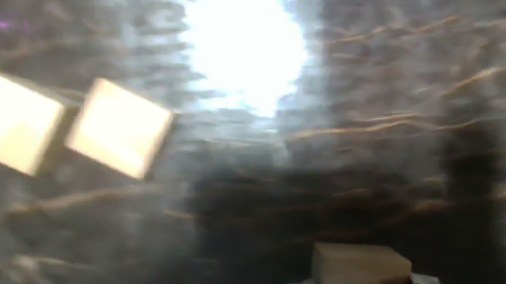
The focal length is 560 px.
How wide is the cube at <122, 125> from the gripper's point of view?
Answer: 3.2 cm
